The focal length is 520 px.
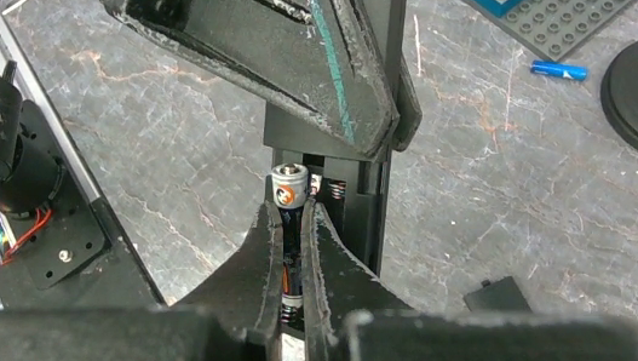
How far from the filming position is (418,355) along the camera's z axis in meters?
0.033

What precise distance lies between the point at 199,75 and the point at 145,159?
0.320ft

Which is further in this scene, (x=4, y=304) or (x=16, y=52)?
(x=16, y=52)

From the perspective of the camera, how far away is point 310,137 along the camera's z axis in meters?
0.142

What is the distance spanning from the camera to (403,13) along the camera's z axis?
0.136 m

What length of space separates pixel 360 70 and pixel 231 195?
1.110ft

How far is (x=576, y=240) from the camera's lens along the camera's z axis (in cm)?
39.4

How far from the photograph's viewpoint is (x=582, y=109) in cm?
43.2

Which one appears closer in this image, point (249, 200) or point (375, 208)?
point (375, 208)

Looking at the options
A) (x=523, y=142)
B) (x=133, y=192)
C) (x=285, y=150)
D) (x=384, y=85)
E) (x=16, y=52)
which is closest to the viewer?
(x=384, y=85)

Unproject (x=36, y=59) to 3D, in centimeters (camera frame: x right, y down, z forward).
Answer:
(-30.7, -13.1, 54.9)

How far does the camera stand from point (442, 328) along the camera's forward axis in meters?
0.034

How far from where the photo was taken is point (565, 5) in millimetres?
462

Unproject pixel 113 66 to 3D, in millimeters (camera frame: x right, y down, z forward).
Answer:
(-214, -119, 529)

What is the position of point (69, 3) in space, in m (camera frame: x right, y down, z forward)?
(-0.285, -0.203, 0.576)

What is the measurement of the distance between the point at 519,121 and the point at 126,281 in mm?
353

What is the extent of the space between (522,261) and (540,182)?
65 mm

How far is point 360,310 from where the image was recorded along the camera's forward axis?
7.7cm

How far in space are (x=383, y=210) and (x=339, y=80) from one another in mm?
37

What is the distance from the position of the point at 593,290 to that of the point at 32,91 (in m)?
0.544

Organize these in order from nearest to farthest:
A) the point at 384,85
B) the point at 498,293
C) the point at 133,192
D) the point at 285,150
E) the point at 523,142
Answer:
the point at 384,85
the point at 285,150
the point at 498,293
the point at 523,142
the point at 133,192

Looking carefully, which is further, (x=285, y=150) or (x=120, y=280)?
(x=120, y=280)

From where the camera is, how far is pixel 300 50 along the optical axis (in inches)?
5.26
